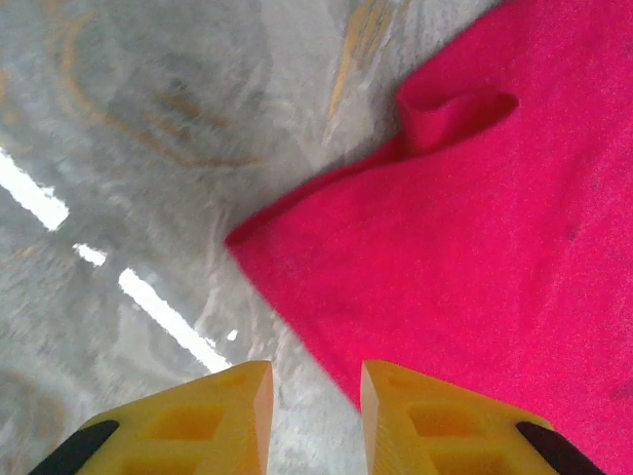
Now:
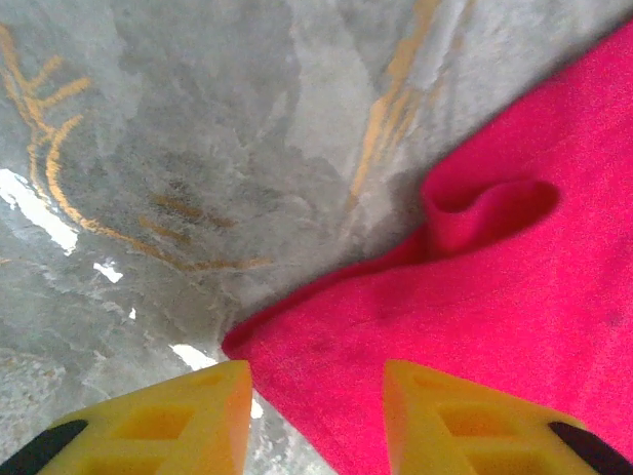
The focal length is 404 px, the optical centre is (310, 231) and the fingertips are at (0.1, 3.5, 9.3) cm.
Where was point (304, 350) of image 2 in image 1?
[297, 253]
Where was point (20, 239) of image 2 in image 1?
[38, 129]
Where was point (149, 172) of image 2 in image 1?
[153, 70]
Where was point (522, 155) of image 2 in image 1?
[485, 68]
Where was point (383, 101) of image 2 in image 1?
[359, 11]
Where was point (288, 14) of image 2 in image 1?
out of view
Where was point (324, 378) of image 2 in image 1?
[316, 280]
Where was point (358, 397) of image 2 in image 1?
[346, 299]
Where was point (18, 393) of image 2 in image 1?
[34, 283]
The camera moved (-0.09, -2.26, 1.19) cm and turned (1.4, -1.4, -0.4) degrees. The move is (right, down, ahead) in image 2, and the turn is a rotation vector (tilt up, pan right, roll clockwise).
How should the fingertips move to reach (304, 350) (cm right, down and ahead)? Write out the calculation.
Match in image 1: (297, 253)
Lens distortion: small
With the camera's turn undone = (297, 253) rotated by (-1.4, 1.4, 0.4) degrees = (307, 263)
Parallax in y = 263 - 350 = -87 px
Pixels from centre = 263 - 231 = 32 px
Depth = (focal length * move down - pixels from centre * move ahead) / parallax = (404 * (-2.26) - 32 * 1.19) / (-87) = (-913.04 - 38.08) / (-87) = -951.12 / (-87) = 10.9 cm
Right of the camera = (x - centre x) * depth / focal length = (304 - 310) * 10.9 / 404 = -0.2 cm
Down from the camera = (y - centre y) * depth / focal length = (350 - 231) * 10.9 / 404 = 3.2 cm
Offset = (right, down, depth) - fingertips = (-0.2, 3.2, 10.9) - (0.1, 3.5, 9.3) = (-0.3, -0.3, 1.6) cm
Between the fingers? no
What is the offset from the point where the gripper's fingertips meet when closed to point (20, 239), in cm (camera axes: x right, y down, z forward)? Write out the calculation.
Match in image 1: (38, 129)
Lens distortion: small
With the camera's turn undone = (38, 129) rotated by (-1.4, 1.4, 0.4) degrees = (54, 139)
Parallax in y = 139 - 239 = -100 px
Pixels from centre = 139 - 231 = -92 px
Depth = (focal length * move down - pixels from centre * move ahead) / parallax = (404 * (-2.26) - (-92) * 1.19) / (-100) = (-913.04 - (-109.48)) / (-100) = -803.56 / (-100) = 8.0 cm
Right of the camera = (x - centre x) * depth / focal length = (20 - 310) * 8.0 / 404 = -5.7 cm
Down from the camera = (y - centre y) * depth / focal length = (239 - 231) * 8.0 / 404 = 0.2 cm
Offset = (right, down, depth) - fingertips = (-5.7, 0.2, 8.0) - (0.1, 3.5, 9.3) = (-5.8, -3.3, -1.3) cm
Between the fingers? no
